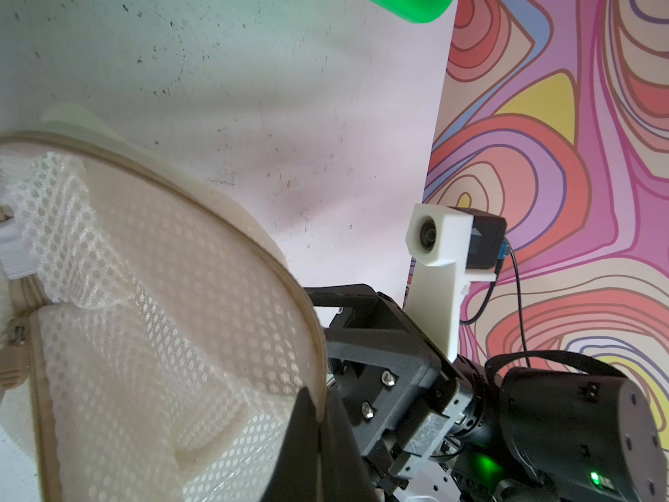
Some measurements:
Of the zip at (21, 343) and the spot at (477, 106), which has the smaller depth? The zip at (21, 343) is nearer the lens.
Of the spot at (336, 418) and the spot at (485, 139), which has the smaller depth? The spot at (336, 418) is nearer the lens.
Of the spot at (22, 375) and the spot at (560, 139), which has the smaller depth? The spot at (22, 375) is nearer the lens.
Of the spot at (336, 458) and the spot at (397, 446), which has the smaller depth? The spot at (336, 458) is nearer the lens.
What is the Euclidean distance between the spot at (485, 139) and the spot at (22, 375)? 60.5 centimetres or so.
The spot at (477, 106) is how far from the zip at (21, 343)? approx 60.6 centimetres
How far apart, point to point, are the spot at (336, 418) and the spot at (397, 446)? Close to 11.1 centimetres.
